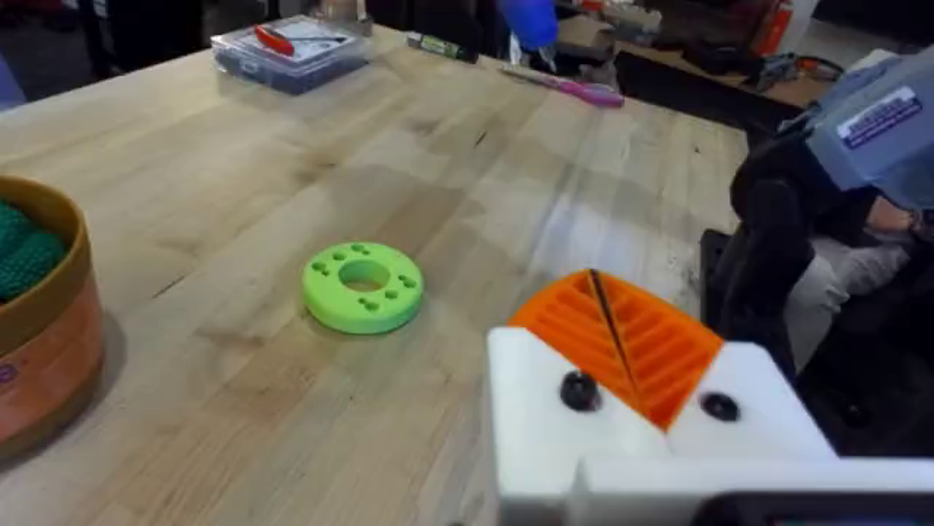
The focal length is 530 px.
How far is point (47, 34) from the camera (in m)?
2.811
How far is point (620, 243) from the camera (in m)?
0.539
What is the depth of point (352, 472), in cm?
29.8
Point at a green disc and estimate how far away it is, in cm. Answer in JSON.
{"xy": [361, 278], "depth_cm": 41.9}
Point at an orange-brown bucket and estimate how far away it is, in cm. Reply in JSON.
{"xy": [50, 320], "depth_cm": 24.6}
